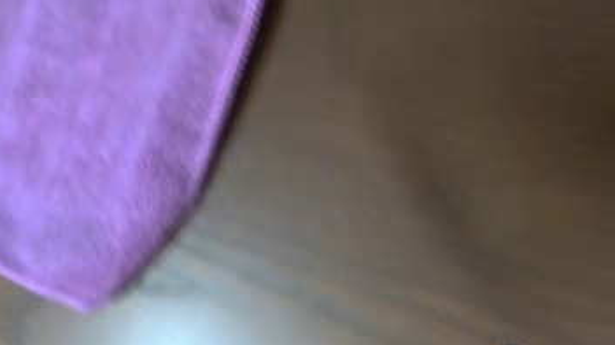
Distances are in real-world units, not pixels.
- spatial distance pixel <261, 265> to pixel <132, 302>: 2.2 in.
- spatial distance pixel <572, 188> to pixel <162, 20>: 6.1 in.
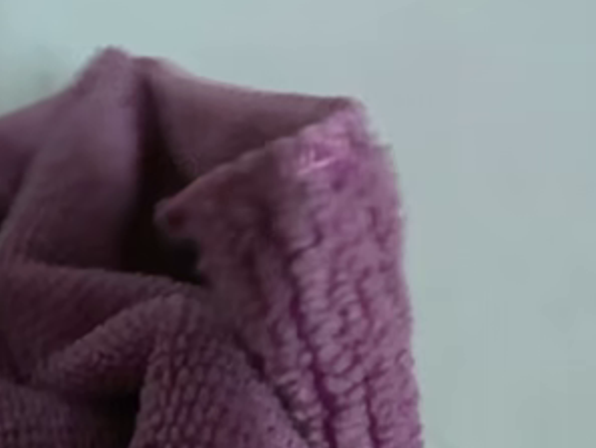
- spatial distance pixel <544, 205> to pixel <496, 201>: 0.8 in.
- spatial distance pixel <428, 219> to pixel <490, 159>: 1.3 in.
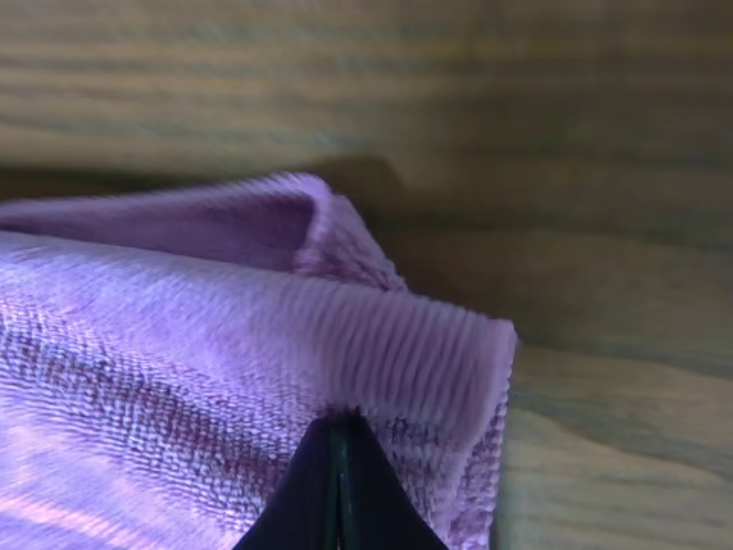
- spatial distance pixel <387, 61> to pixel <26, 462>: 5.5 in.
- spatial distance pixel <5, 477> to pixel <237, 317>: 3.8 in.
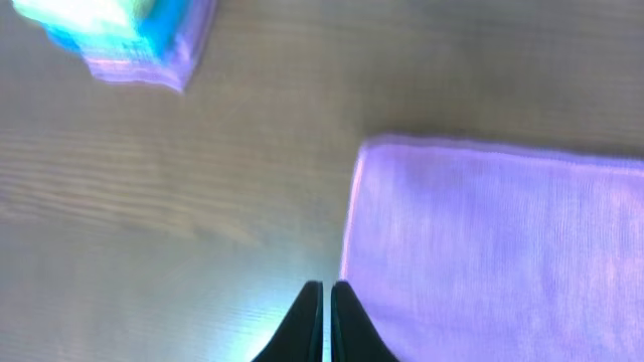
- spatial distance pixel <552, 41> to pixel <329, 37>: 7.3 in.
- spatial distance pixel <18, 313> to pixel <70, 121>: 7.0 in.
